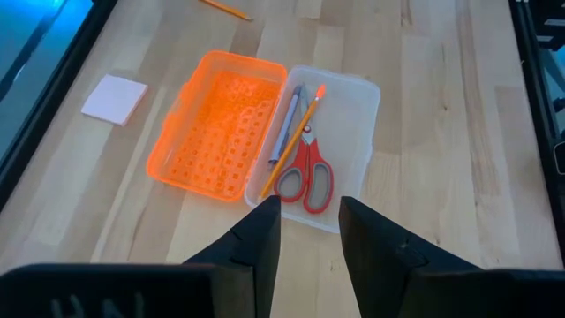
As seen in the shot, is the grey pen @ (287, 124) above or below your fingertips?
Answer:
Above
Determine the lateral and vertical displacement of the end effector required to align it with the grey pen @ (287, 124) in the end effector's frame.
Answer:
Left 0.8 cm; down 3.3 cm
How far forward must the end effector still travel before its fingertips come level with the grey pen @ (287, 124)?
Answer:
Approximately 30.4 cm
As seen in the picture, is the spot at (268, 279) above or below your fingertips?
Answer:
Below
